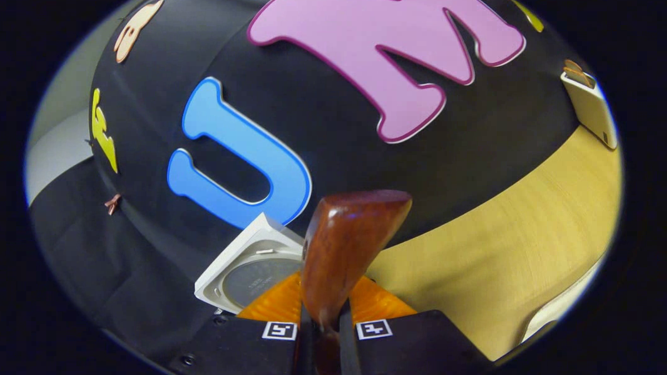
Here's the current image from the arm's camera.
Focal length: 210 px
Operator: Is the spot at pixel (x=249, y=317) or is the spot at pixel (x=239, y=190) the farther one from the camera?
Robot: The spot at pixel (x=239, y=190)
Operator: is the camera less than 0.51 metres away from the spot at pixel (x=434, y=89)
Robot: Yes
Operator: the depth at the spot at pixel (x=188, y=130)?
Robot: 0.258 metres
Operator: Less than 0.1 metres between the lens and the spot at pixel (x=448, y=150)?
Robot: No
